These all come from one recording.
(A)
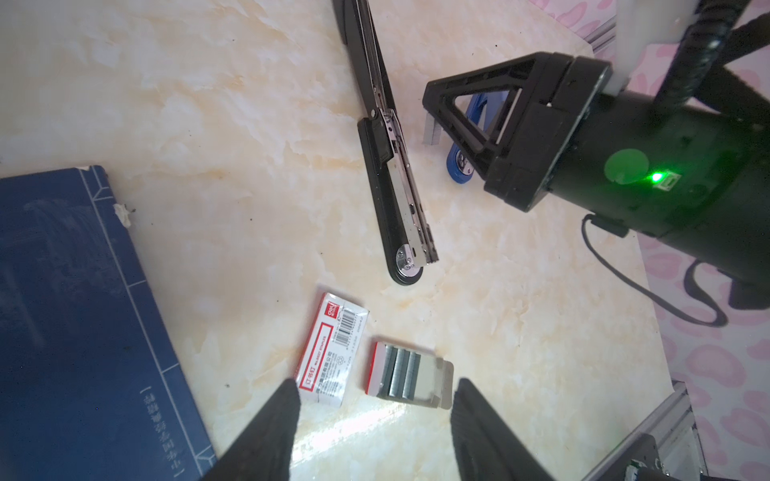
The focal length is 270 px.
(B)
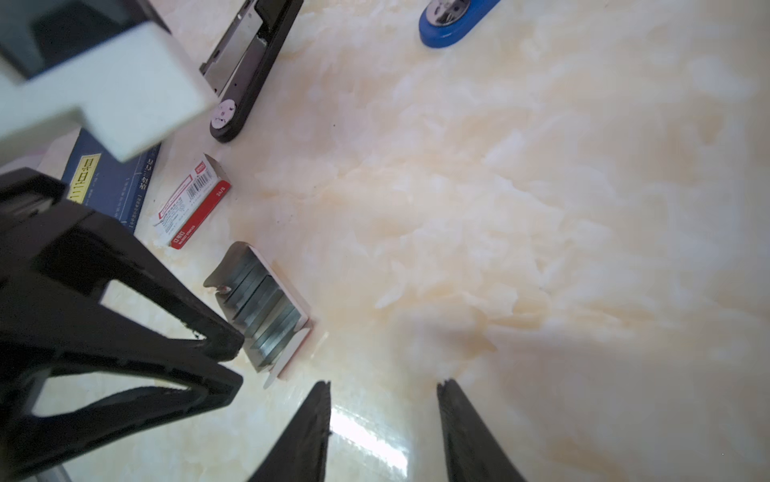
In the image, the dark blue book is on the left.
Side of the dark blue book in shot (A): left.
